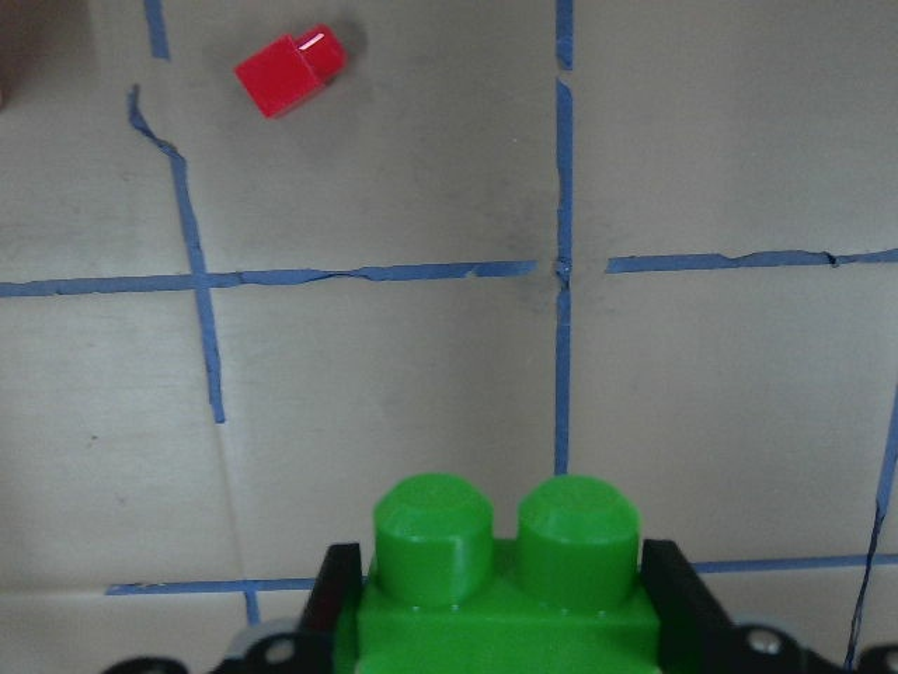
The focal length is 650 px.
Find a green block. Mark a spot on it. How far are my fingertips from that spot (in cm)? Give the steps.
Where the fingertips would meet: pixel (501, 576), depth ≈ 16.0 cm
Green block: pixel (550, 600), depth ≈ 13.6 cm
Ahead = object depth - fingertip depth = 13.6 - 16.0 = -2.4 cm
Right of the fingertips ≈ 0.9 cm
Down from the fingertips ≈ -0.4 cm
Total distance = sqrt(ahead^2 + right^2 + down^2) = sqrt((-2.4)^2 + 0.9^2 + (-0.4)^2) = 2.6 cm
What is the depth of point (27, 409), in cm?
46.3
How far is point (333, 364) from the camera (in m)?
0.459
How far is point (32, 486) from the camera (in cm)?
48.3
